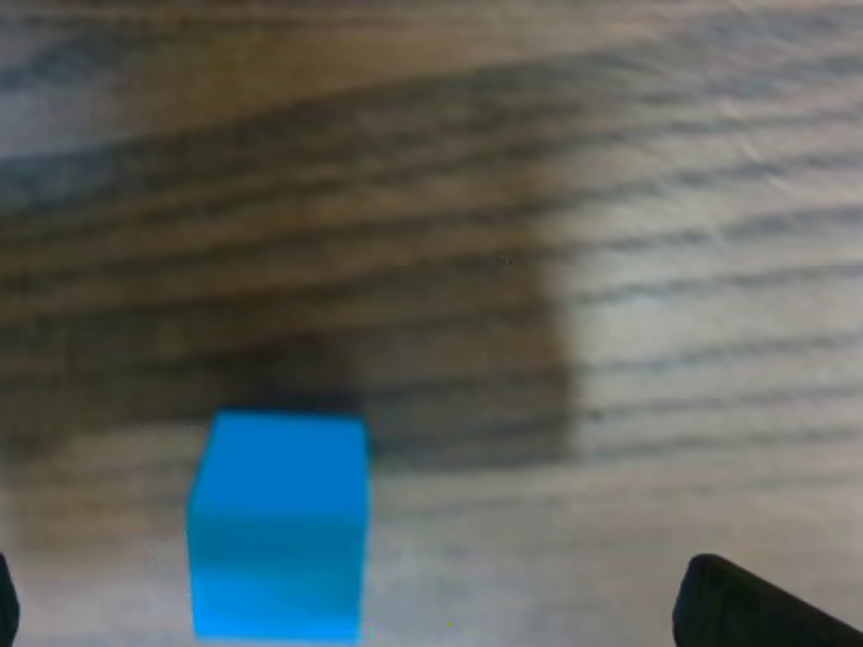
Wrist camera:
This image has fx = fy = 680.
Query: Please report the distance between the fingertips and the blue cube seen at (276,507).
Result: 1.6 centimeters
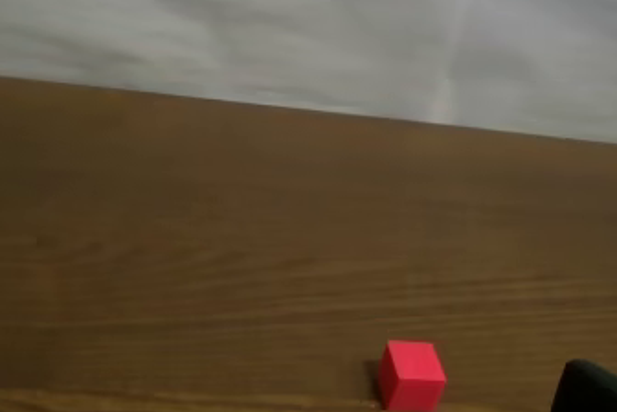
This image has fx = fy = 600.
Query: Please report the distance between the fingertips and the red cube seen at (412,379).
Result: 23.2 centimeters
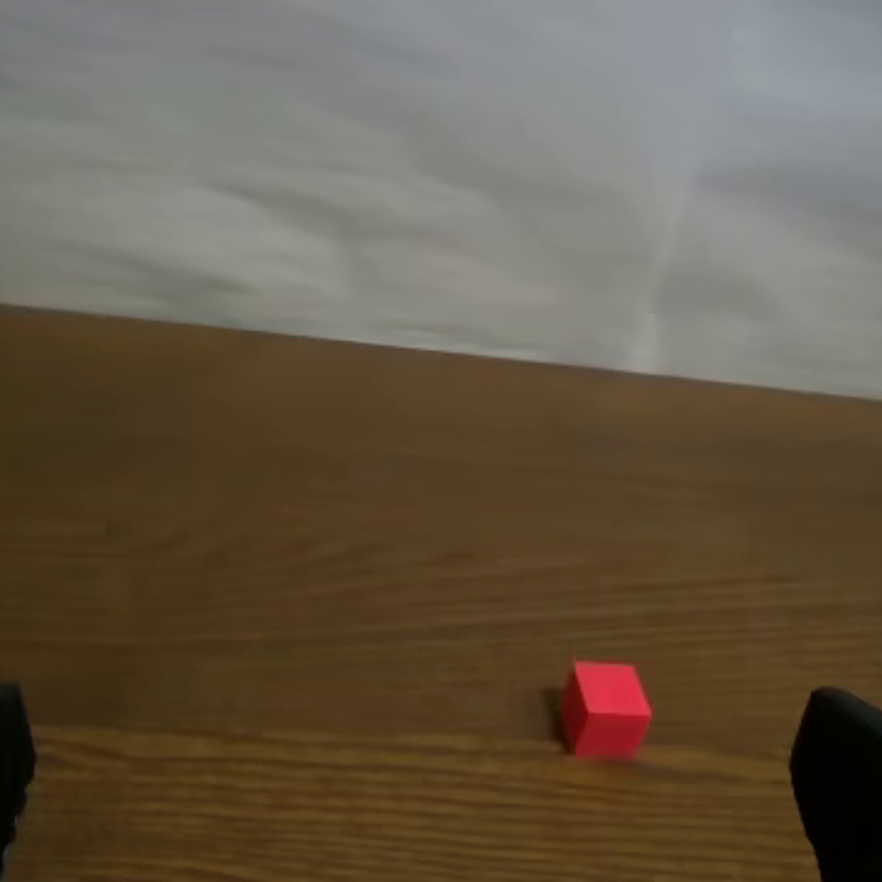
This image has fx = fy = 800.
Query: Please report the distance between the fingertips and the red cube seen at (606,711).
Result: 23.1 centimeters
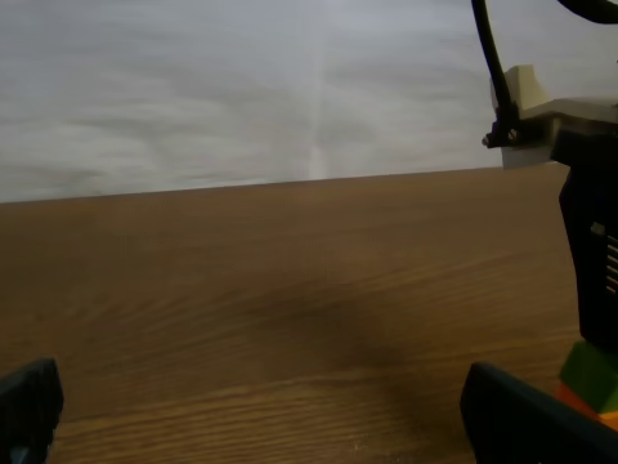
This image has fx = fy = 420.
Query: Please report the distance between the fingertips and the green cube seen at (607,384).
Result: 22.3 centimeters
